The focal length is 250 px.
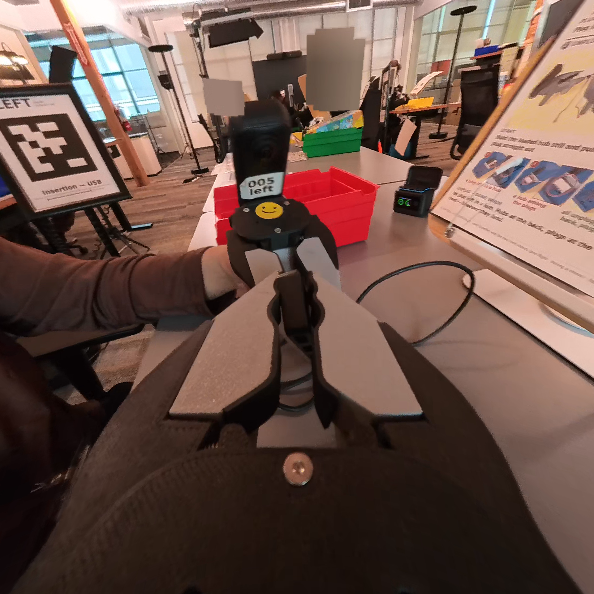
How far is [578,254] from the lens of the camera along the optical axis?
0.206 m

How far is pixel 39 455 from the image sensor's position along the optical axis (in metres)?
0.287

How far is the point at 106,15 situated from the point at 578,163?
23.492 feet

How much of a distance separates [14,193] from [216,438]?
937mm

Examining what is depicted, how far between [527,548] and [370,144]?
8.461 feet

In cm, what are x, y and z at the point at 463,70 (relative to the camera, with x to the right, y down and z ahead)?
(133.0, -180.6, 198.6)

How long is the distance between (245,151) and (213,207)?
655 millimetres

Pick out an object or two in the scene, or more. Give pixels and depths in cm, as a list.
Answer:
- lit screen (415, 195): 54.1 cm
- marker sign (48, 148): 65.1 cm
- red bin (322, 205): 41.1 cm
- instruction board (530, 159): 25.2 cm
- hub (292, 309): 11.9 cm
- table (417, 289): 36.6 cm

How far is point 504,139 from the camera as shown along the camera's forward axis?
0.280 meters

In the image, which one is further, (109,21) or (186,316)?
(109,21)

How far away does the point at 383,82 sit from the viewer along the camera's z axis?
161.1cm

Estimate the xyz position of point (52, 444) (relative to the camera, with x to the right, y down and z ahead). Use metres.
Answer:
(-0.300, 0.181, 0.306)

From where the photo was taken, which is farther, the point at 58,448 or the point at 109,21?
the point at 109,21

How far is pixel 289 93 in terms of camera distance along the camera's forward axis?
459.4 centimetres

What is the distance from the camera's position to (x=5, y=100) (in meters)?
0.607

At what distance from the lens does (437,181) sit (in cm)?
54.1

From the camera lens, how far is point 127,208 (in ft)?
12.135

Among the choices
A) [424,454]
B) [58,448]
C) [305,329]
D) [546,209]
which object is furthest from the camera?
[58,448]
